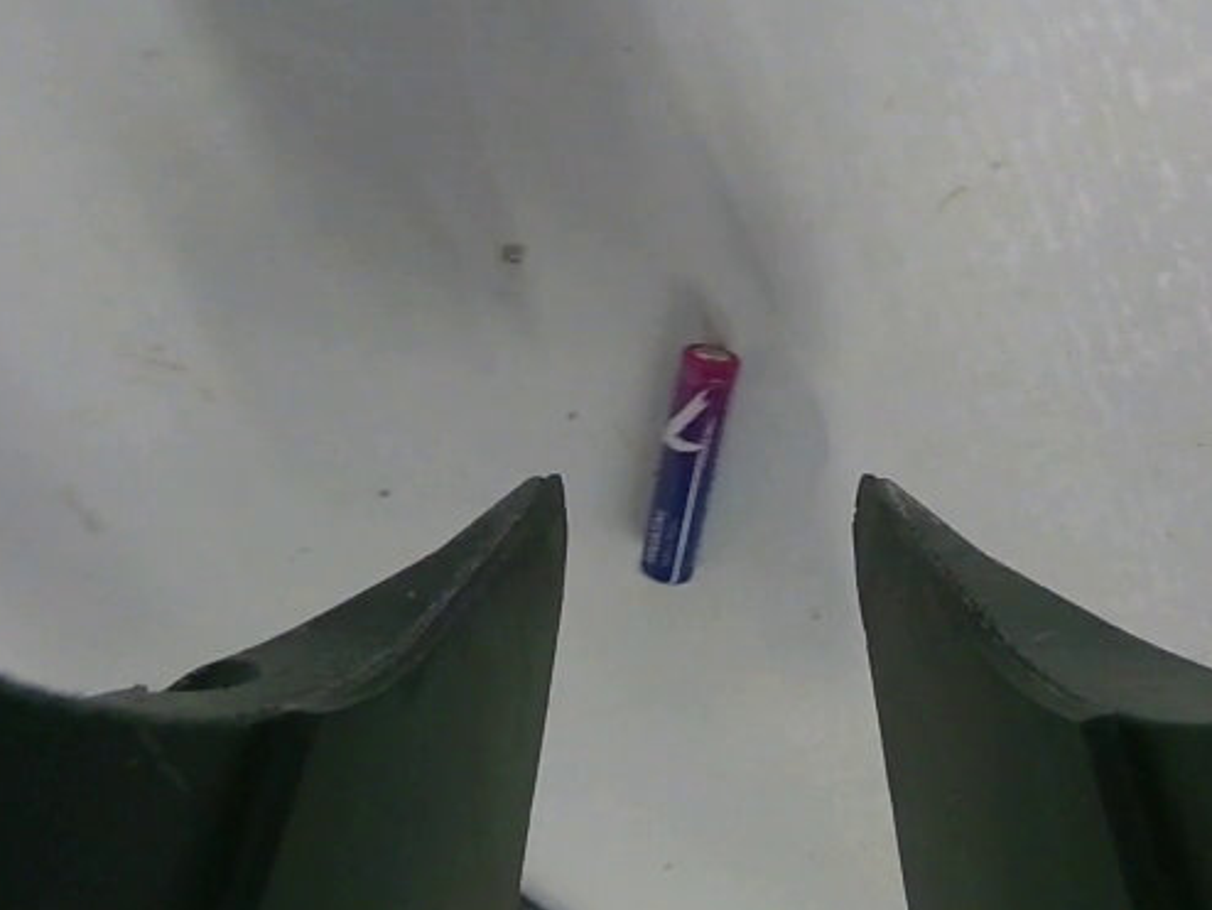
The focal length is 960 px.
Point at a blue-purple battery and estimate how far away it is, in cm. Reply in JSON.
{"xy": [693, 432], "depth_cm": 16.4}
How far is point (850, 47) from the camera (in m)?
0.149
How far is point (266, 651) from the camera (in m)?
0.084
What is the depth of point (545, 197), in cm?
16.1
